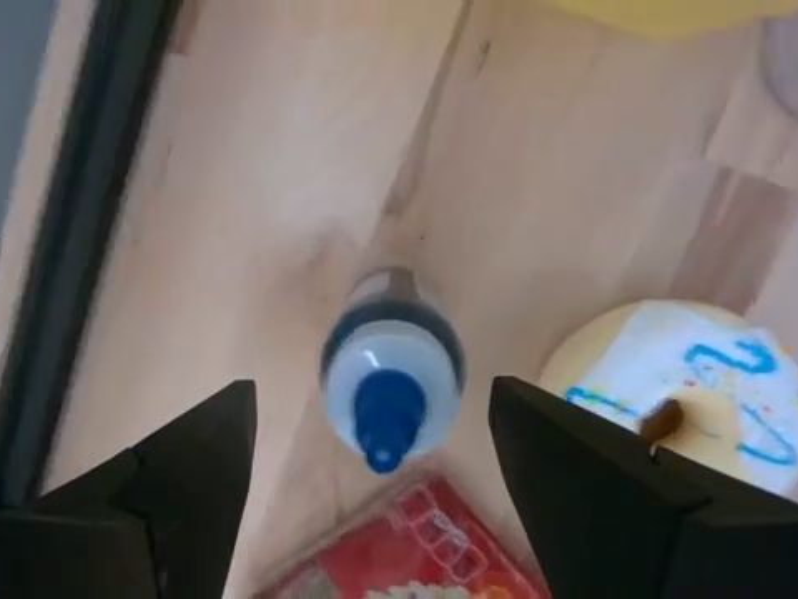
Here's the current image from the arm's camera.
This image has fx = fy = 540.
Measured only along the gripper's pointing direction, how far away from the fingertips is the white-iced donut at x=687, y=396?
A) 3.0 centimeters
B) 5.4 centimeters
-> B) 5.4 centimeters
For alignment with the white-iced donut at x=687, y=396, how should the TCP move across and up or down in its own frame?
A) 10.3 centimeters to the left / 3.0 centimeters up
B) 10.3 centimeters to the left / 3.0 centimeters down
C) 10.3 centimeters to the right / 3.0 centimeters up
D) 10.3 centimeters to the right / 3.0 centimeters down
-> D) 10.3 centimeters to the right / 3.0 centimeters down
